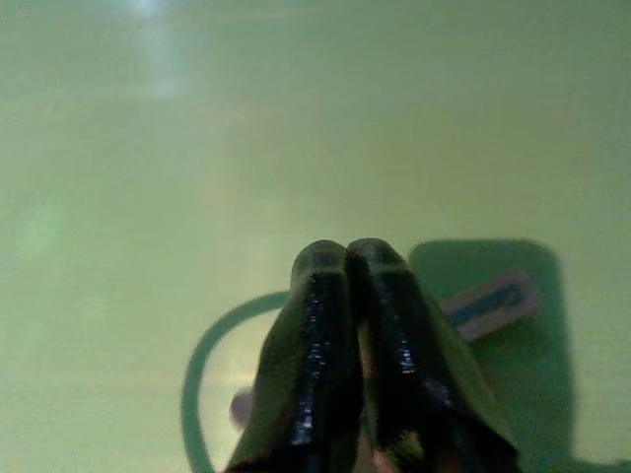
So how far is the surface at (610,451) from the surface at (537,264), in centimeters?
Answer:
4.4 cm.
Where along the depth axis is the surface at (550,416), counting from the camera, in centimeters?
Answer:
9.1 cm.
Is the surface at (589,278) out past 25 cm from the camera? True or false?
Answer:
False.
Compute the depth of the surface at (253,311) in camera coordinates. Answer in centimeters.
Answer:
11.0 cm.
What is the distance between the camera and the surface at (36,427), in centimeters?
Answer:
10.4 cm.
